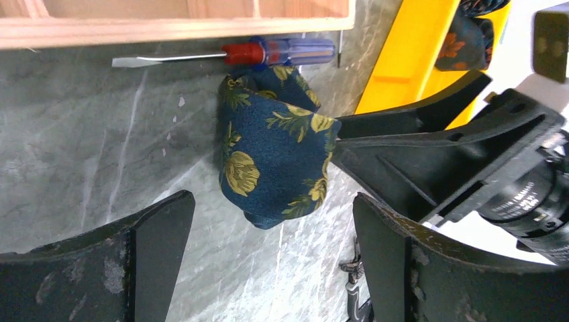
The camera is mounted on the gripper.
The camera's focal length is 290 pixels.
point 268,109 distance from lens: 14.2 centimeters
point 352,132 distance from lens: 23.8 centimeters
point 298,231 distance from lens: 28.5 centimeters
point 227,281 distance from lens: 22.8 centimeters
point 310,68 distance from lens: 23.8 centimeters
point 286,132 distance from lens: 14.5 centimeters
